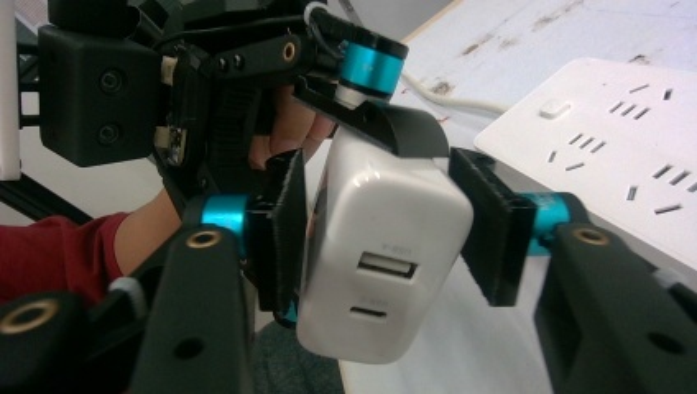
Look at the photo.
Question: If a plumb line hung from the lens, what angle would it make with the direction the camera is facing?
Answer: 58°.

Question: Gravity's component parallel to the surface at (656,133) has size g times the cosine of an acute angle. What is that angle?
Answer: 88°.

